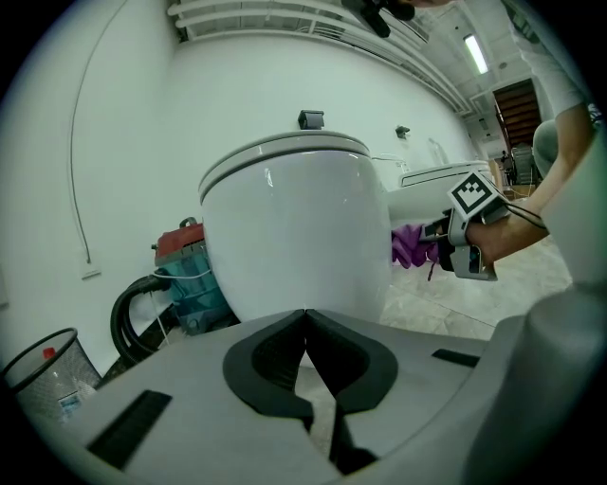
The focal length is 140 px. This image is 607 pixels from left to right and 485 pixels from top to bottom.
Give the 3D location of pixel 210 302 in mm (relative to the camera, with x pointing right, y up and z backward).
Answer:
(-370, -241, -483)

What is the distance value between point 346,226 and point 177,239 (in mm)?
613

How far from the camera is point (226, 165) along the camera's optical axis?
0.455 feet

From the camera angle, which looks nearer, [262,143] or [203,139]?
[262,143]

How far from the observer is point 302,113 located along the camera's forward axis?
2.738 feet

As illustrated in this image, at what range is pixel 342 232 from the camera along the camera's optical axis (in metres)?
0.150

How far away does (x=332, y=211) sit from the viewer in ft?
0.480

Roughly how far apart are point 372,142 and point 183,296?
1744mm

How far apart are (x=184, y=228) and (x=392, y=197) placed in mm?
1018

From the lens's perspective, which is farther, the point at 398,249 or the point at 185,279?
the point at 185,279

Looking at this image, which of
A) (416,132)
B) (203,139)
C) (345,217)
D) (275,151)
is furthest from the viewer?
(416,132)

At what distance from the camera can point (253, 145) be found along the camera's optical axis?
128 mm

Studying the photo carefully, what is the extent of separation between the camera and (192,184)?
750mm

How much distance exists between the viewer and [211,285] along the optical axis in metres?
0.494

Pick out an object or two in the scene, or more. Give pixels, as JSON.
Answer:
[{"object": "porcelain", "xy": [295, 236]}]

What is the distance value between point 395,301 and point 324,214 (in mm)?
495

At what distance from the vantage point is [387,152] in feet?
3.872

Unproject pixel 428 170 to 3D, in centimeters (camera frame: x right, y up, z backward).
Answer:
(55.3, 32.1, -47.8)
